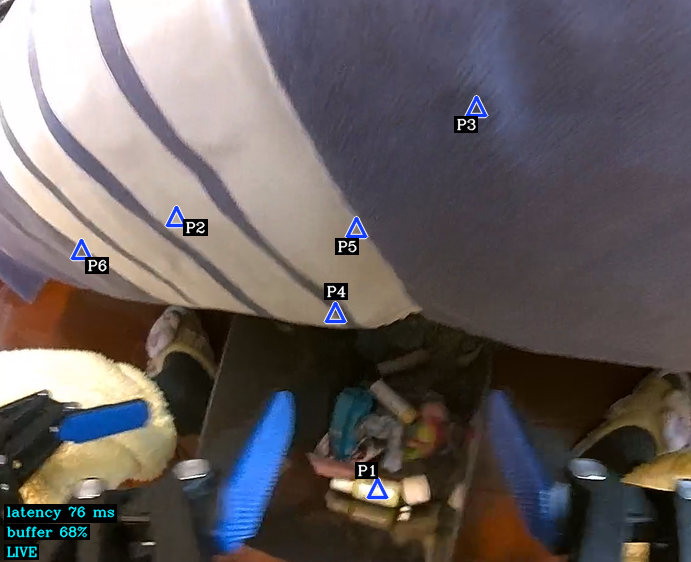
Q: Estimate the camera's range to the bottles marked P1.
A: 373mm.
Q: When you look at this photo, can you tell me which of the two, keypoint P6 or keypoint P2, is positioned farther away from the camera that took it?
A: Keypoint P6.
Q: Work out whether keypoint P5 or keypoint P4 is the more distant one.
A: Keypoint P4.
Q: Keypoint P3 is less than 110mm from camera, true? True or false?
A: True.
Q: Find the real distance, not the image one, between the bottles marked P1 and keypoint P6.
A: 366mm.
